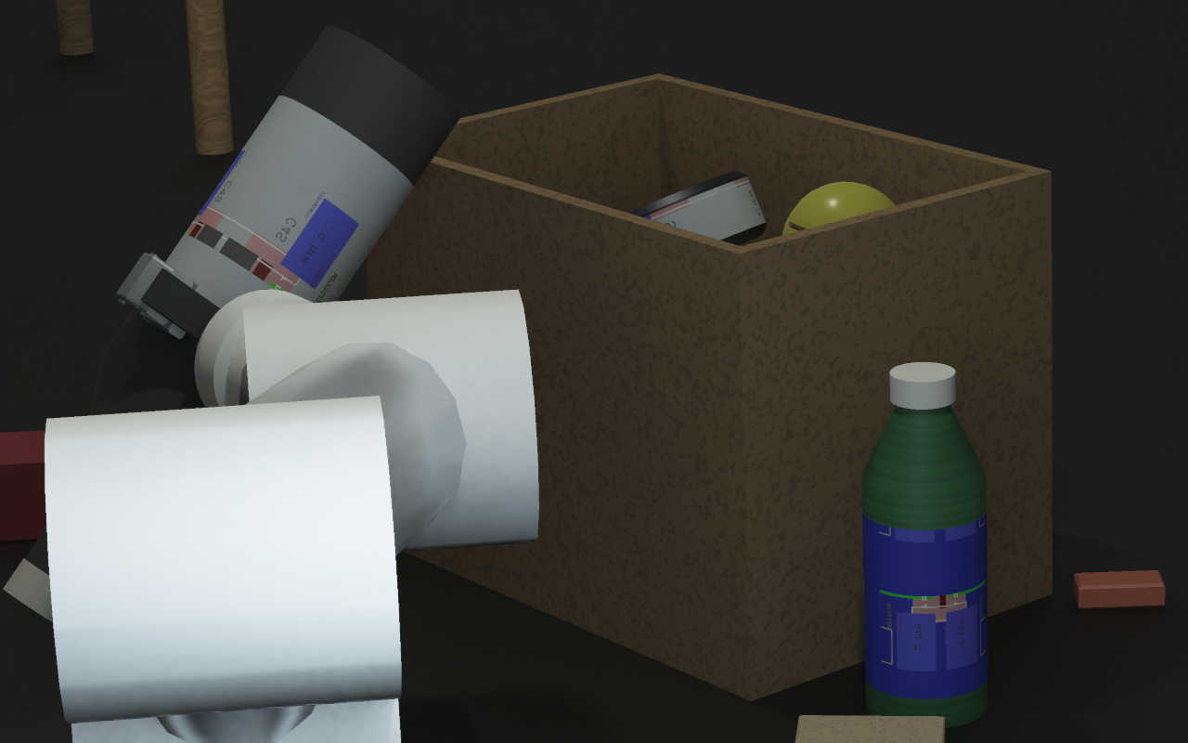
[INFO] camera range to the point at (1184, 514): 6.7 ft
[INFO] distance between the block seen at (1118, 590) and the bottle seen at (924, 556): 0.6 ft
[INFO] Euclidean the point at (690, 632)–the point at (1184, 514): 1.1 ft
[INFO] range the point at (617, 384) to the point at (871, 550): 0.5 ft
